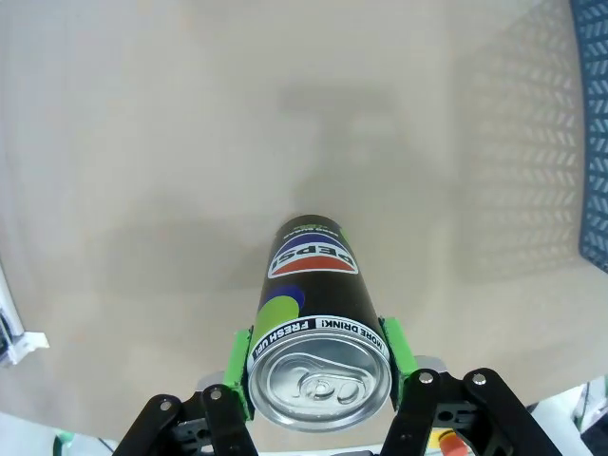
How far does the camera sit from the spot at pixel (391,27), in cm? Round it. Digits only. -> 21
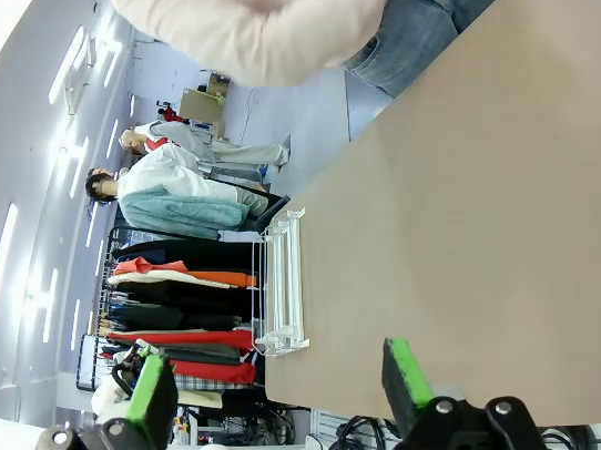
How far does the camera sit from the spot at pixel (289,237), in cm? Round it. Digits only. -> 116
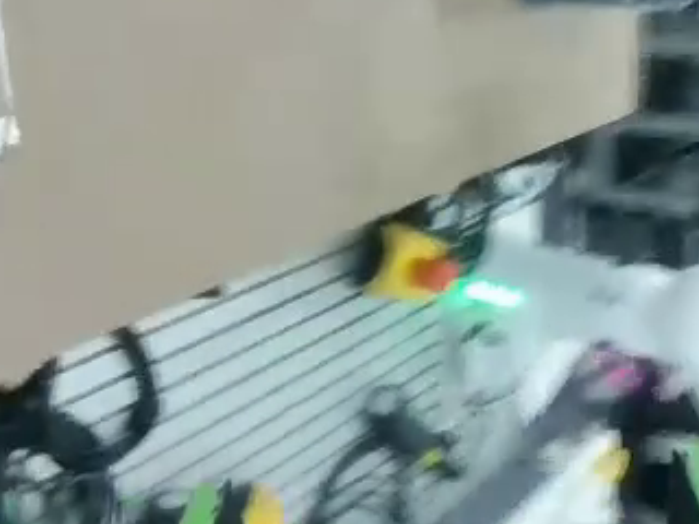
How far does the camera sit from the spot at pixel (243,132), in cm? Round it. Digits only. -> 57
